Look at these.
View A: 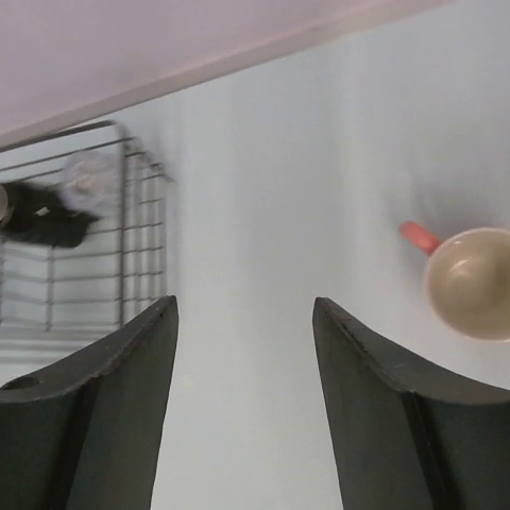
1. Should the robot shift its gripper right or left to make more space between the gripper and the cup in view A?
left
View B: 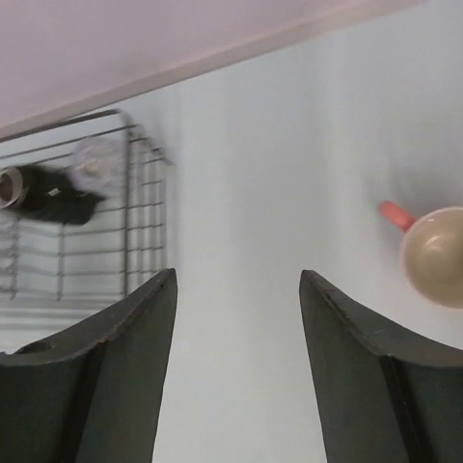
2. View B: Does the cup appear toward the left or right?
right
